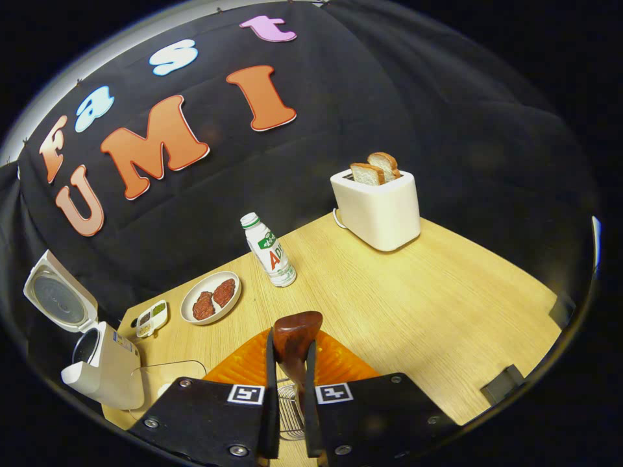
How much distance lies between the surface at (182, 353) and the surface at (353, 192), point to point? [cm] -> 56.6
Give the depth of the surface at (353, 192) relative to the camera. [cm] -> 42.1
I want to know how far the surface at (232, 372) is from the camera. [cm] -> 7.6
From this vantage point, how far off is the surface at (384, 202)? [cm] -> 36.4
